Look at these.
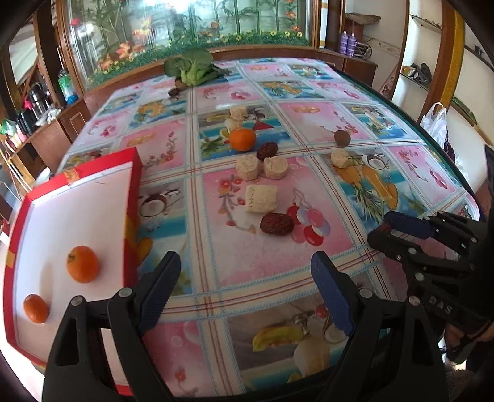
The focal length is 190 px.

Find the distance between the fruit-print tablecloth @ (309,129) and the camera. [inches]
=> approximately 9.8 in
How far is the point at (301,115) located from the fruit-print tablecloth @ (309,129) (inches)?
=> approximately 1.8 in
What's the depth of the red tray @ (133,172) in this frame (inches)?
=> approximately 7.1 in
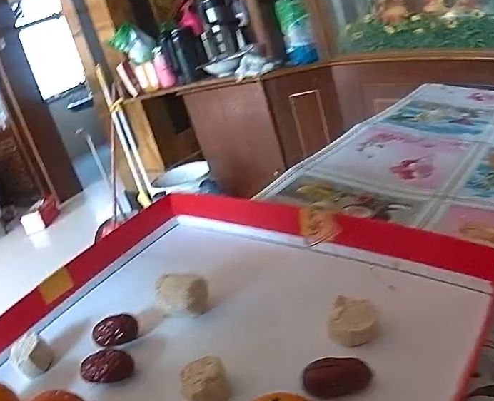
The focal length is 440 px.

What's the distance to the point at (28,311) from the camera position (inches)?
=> approximately 10.1 in
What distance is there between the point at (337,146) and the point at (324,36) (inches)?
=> approximately 43.0 in
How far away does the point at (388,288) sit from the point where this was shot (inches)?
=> approximately 9.1 in
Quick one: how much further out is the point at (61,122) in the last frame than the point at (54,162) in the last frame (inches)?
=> approximately 25.2 in
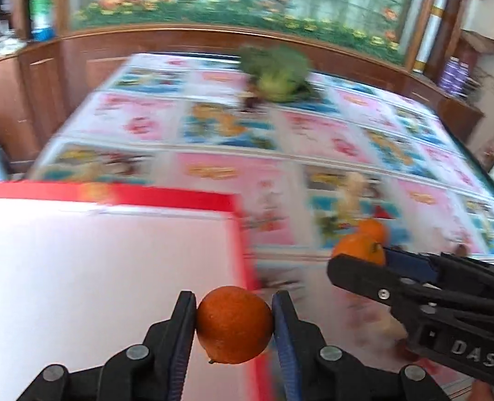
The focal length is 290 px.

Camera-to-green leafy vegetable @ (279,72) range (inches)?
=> approximately 16.8 in
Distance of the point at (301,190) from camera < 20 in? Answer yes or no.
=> yes
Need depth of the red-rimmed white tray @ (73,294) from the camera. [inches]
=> approximately 6.4 in
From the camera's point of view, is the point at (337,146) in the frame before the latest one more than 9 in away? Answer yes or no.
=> yes
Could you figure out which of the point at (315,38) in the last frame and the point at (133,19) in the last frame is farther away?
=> the point at (315,38) in the last frame
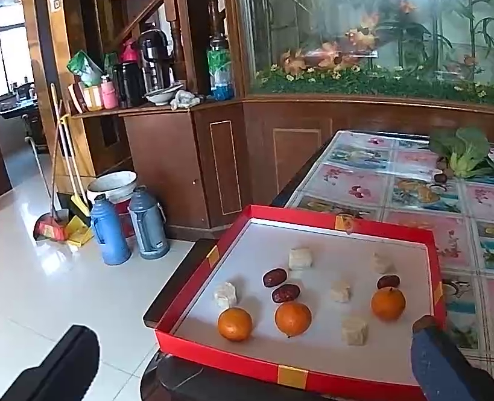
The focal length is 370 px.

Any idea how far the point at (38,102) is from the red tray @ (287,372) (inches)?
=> approximately 90.3 in
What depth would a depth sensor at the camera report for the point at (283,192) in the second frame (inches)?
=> approximately 14.8 in
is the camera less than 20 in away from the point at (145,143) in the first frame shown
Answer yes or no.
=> yes
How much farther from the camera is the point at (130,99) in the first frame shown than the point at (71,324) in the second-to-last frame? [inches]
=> 9.7 in
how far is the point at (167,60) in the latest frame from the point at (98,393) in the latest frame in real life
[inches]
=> approximately 62.2 in
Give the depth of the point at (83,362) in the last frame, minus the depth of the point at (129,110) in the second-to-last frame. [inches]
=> -11.1 in
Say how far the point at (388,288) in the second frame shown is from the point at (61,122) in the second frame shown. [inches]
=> approximately 168.4 in
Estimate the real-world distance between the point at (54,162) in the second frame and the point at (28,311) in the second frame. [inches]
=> approximately 134.8 in
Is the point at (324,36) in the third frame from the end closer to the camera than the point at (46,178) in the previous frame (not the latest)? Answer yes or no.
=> no
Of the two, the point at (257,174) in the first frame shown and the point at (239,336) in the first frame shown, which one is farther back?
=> the point at (257,174) in the first frame shown
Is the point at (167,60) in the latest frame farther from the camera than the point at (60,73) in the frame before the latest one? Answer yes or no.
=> yes
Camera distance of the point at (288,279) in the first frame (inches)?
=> approximately 5.2 in
